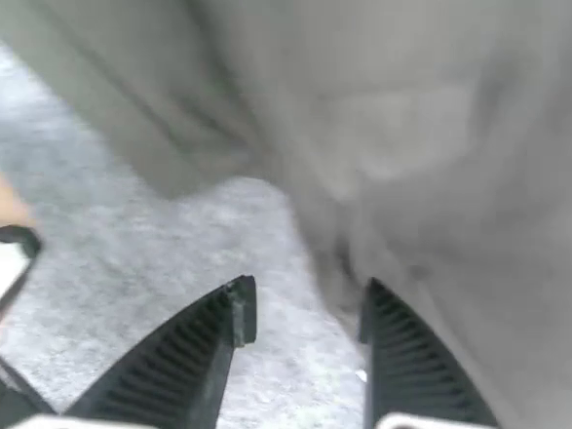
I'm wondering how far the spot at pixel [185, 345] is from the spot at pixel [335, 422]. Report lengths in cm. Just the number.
15.6

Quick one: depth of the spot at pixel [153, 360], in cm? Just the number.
9.3

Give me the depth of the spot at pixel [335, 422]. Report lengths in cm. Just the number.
22.6

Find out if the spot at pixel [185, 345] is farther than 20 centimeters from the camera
no

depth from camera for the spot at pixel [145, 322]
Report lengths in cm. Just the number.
19.5

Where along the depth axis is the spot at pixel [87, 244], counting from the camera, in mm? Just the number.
176

